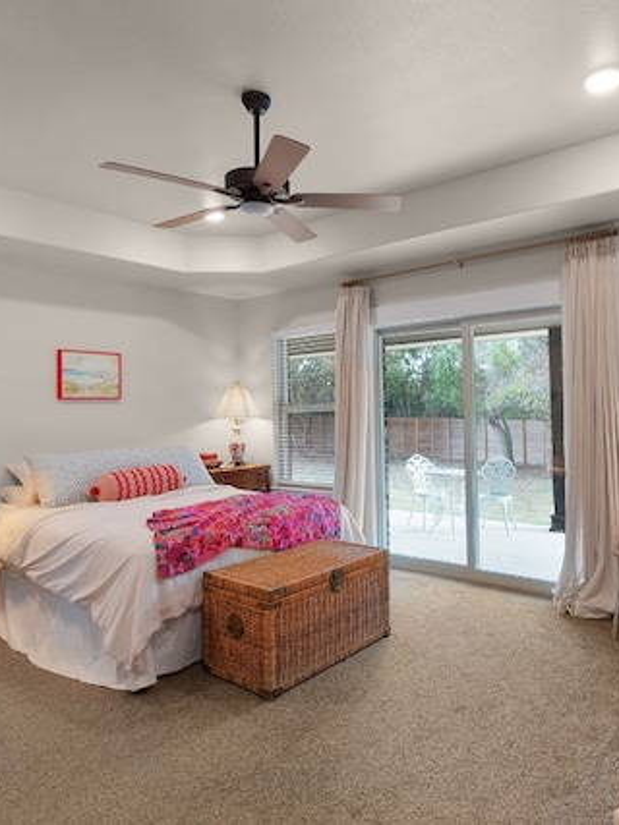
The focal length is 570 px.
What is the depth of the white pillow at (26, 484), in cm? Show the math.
Endpoints: (15, 461), (36, 504)
Physical size ~ 33.6 cm
Apparent size = sqrt((36 - 15)**2 + (504 - 461)**2) = 48 px
Depth = focal length * physical size / apparent size = 570 * 33.6 / 48 = 399.0 cm
